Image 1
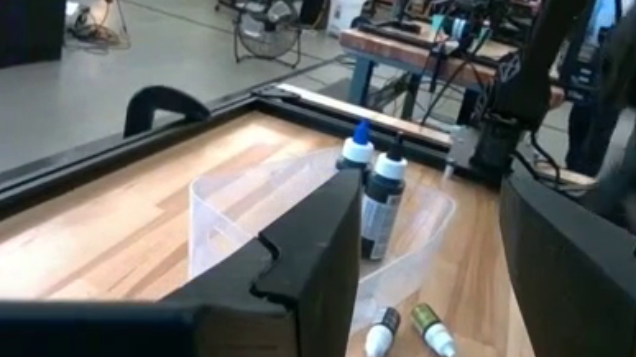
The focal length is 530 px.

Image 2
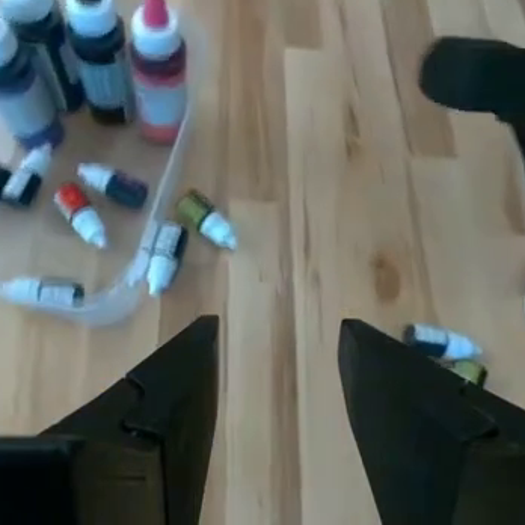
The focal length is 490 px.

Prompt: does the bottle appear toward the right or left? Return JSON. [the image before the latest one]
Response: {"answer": "right"}

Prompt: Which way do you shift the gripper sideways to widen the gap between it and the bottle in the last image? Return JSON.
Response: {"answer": "right"}

